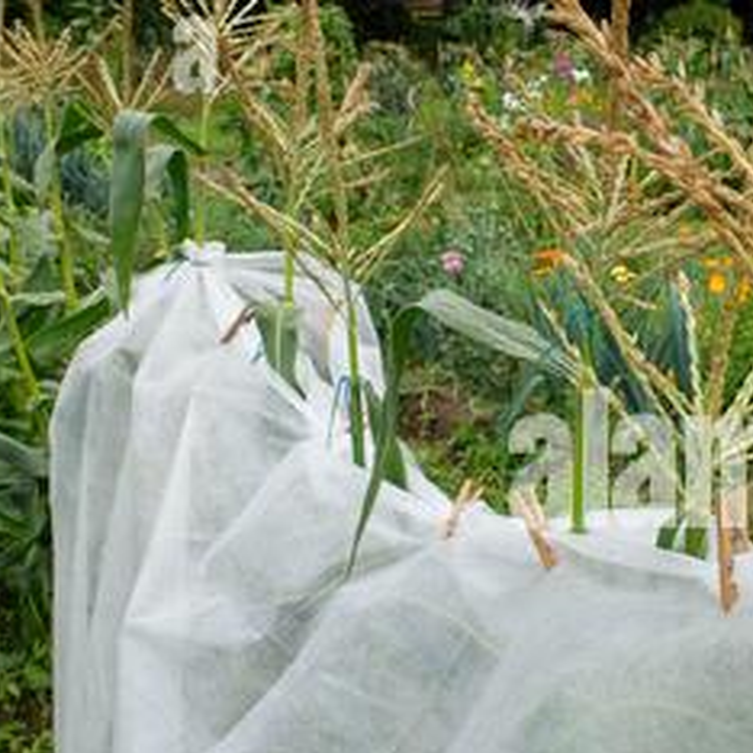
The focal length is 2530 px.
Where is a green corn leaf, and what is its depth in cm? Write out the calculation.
Position in the image: (387, 423)
Edge pixels: (349, 574), (407, 310)
Size in the image = √((407 - 349)² + (574 - 310)²) = 270 px
Actual size ≈ 15.4 cm
Depth = focal length · actual size / size in the image = 2530 · 15.4 / 270 = 144.3 cm
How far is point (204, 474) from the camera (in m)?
1.559
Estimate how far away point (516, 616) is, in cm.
125.0
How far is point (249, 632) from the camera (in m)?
1.425
